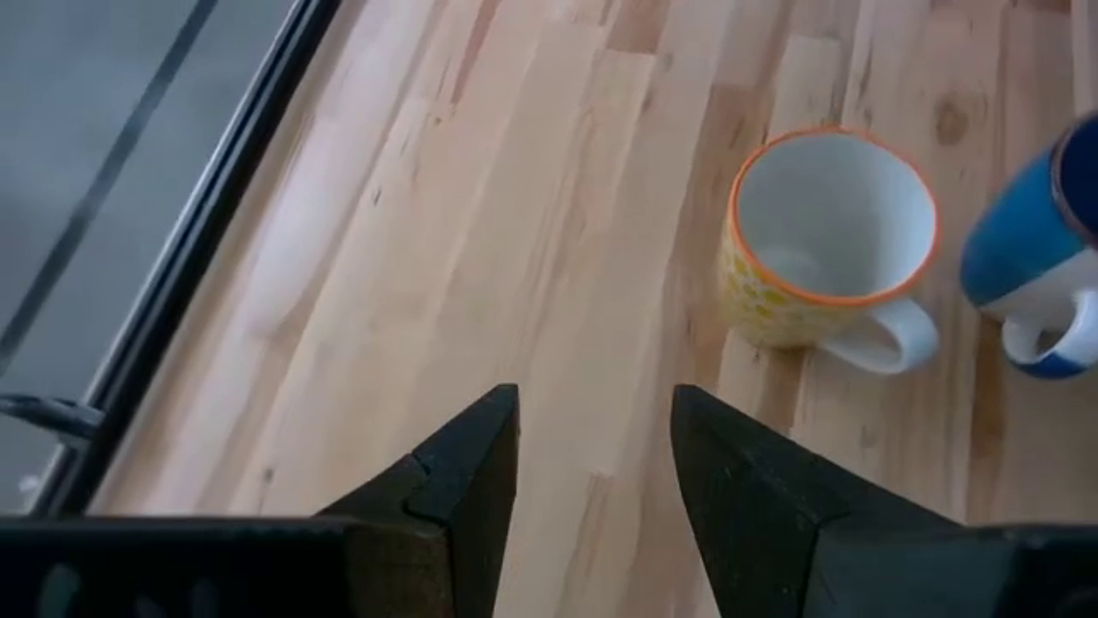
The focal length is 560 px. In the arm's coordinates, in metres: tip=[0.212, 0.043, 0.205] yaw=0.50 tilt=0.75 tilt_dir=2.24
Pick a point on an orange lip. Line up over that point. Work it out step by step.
Orange lip: pixel (841, 301)
Going straight down, the gripper lands at: (634, 493)
Offset right in the image ≈ 0.089 m
Offset up in the image ≈ 0.064 m
Image right, in the arm's axes = (cos(yaw), sin(yaw)) = (cos(0.50), sin(0.50)) = (0.878, 0.479)
Image up, in the arm's axes = (-sin(yaw), cos(yaw)) = (-0.479, 0.878)
Move = offset right × image right + offset up × image up = 0.089 × (0.878, 0.479) + 0.064 × (-0.479, 0.878) = (0.047, 0.099) m
Goal = tip + move = (0.212, 0.043) + (0.047, 0.099) = (0.259, 0.142) m
Distance to move = √(0.047² + 0.099²) = 0.110 m
Lined up before moving (within 0.02 m)? 0.110 ≥ 0.02, so no
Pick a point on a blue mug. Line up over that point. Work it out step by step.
Blue mug: pixel (1031, 256)
Going straight down, the gripper lands at: (634, 493)
Offset right in the image ≈ 0.186 m
Offset up in the image ≈ 0.093 m
Image right, in the arm's axes = (cos(yaw), sin(yaw)) = (cos(0.50), sin(0.50)) = (0.878, 0.479)
Image up, in the arm's axes = (-sin(yaw), cos(yaw)) = (-0.479, 0.878)
Move = offset right × image right + offset up × image up = 0.186 × (0.878, 0.479) + 0.093 × (-0.479, 0.878) = (0.119, 0.171) m
Goal = tip + move = (0.212, 0.043) + (0.119, 0.171) = (0.331, 0.214) m
Distance to move = √(0.119² + 0.171²) = 0.208 m
Lined up before moving (within 0.02 m)? 0.208 ≥ 0.02, so no
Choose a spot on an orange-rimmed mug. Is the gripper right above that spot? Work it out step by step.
Orange-rimmed mug: pixel (829, 239)
Going straight down, the gripper lands at: (634, 493)
Offset right in the image ≈ 0.114 m
Offset up in the image ≈ 0.128 m
Image right, in the arm's axes = (cos(yaw), sin(yaw)) = (cos(0.50), sin(0.50)) = (0.878, 0.479)
Image up, in the arm's axes = (-sin(yaw), cos(yaw)) = (-0.479, 0.878)
Move = offset right × image right + offset up × image up = 0.114 × (0.878, 0.479) + 0.128 × (-0.479, 0.878) = (0.039, 0.167) m
Goal = tip + move = (0.212, 0.043) + (0.039, 0.167) = (0.251, 0.210) m
Distance to move = √(0.039² + 0.167²) = 0.171 m
Lined up (within 0.02 m)? 0.171 ≥ 0.02, so no
